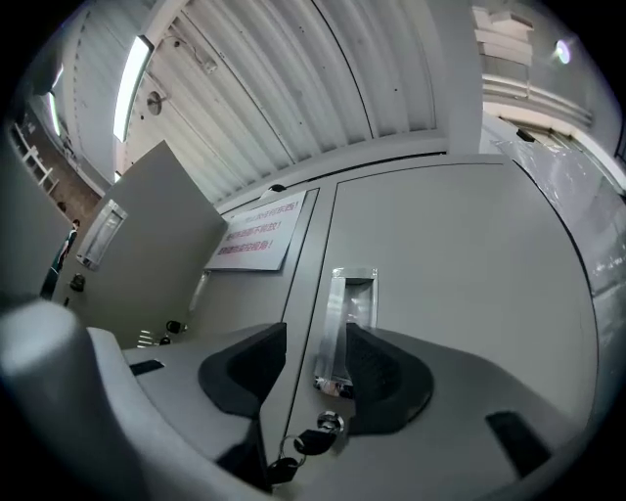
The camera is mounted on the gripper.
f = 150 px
Input: Not the pixel distance, the real one: how far is point [218, 144] from point [429, 170]?
Output: 179.3 centimeters
Input: How far is point [357, 249] from me, looking through this camera?
Output: 14.2 centimeters
Input: Report the point-to-point distance between point [188, 177] and point [304, 128].
Output: 113.1 centimeters
Input: Please report the distance between the lens and point [367, 296].
Output: 11.6 centimeters
